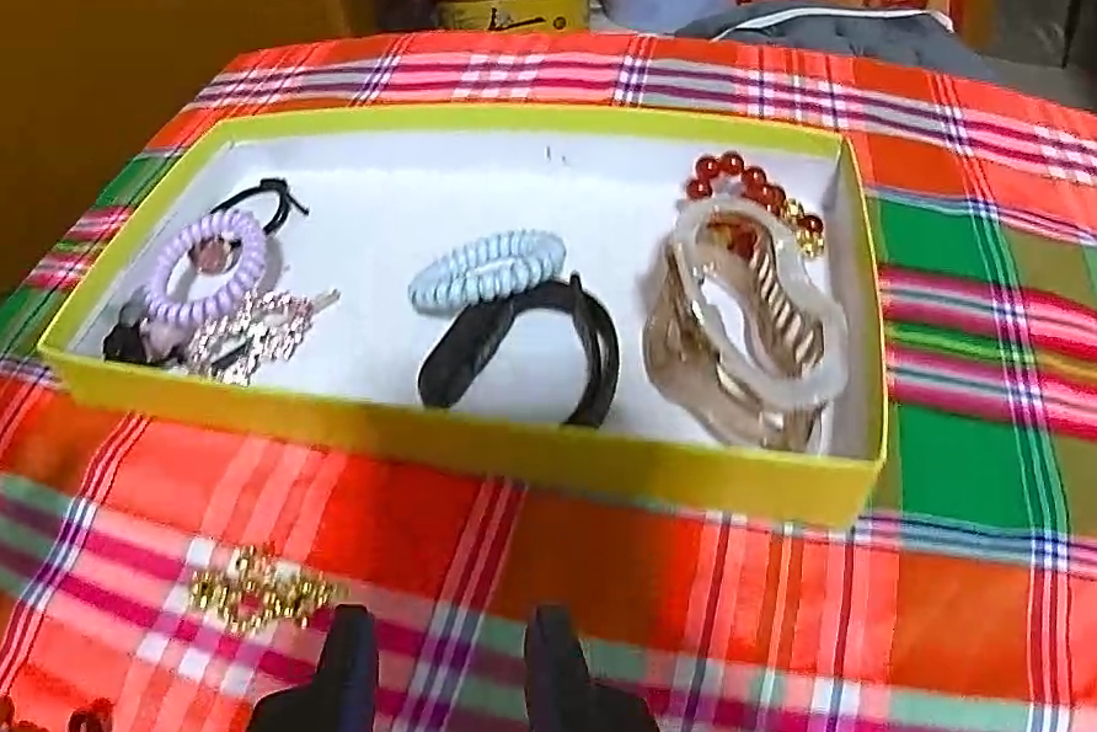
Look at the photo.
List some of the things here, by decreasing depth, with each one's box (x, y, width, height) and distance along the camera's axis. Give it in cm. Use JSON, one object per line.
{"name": "yellow shallow box", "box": [39, 103, 848, 425], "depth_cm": 31.6}
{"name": "purple coil hair tie", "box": [145, 209, 126, 122], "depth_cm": 29.2}
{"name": "light blue coil hair tie", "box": [408, 230, 158, 86], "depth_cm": 26.3}
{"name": "red bead bracelet", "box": [685, 150, 140, 110], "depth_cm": 25.3}
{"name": "black hair tie", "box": [417, 274, 203, 153], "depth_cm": 23.2}

